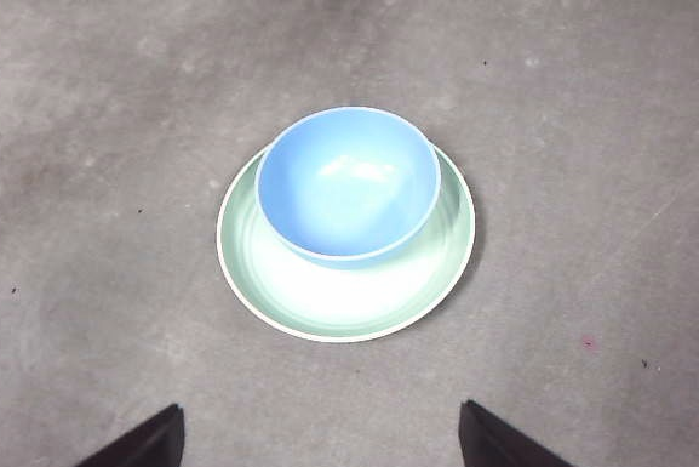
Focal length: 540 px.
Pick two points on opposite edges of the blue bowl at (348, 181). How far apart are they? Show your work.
True span ≈ 13.6 cm
Edges: (278, 236), (418, 131)
Apparent span = √((418 - 278)² + (236 - 131)²) = 175 px
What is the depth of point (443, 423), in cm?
37.8
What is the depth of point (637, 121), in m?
0.464
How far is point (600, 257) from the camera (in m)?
0.417
